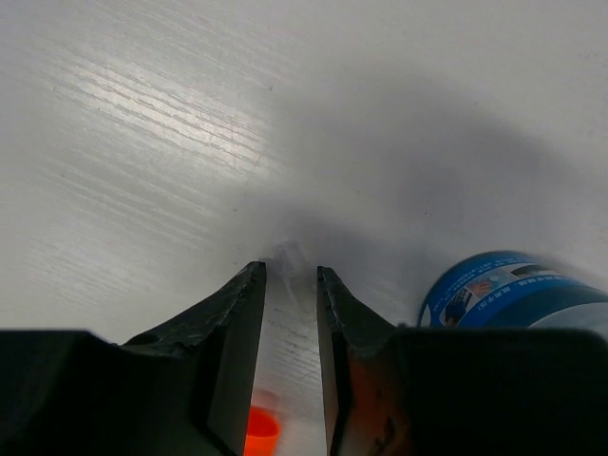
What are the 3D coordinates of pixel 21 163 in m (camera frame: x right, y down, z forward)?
(-0.108, -0.026, 0.141)

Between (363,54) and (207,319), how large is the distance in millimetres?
107

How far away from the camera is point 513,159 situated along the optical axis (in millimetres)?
144

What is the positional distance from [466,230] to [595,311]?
5.9cm

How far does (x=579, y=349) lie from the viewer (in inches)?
1.32

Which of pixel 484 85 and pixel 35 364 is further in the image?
pixel 484 85

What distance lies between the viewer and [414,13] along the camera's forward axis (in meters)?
0.132

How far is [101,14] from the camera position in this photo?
0.426 feet

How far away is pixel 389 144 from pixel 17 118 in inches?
5.47

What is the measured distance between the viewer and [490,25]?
0.133 meters

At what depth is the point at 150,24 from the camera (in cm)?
13.1

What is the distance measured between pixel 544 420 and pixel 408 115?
0.415 ft

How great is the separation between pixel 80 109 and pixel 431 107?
13.1 cm

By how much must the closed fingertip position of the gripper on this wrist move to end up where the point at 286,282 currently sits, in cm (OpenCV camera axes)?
(-0.1, 0.4, 0.4)

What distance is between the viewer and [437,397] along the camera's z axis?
31 millimetres

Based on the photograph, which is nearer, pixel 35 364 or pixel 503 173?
pixel 35 364

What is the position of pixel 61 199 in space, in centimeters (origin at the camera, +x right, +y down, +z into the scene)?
(-9.5, -1.3, 14.4)

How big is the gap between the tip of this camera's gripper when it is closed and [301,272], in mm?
6

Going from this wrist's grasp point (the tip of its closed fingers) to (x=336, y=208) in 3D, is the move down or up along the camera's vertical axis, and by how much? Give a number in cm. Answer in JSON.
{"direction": "up", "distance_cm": 2.6}

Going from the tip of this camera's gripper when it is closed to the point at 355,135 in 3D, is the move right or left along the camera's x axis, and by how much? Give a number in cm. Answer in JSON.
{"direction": "right", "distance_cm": 2.6}

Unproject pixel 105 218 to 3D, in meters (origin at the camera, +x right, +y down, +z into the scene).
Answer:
(-0.078, -0.005, 0.146)

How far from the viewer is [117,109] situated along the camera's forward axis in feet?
0.449

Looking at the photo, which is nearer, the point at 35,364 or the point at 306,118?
the point at 35,364

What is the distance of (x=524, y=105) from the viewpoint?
140 millimetres

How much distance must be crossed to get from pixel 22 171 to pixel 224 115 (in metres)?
0.081
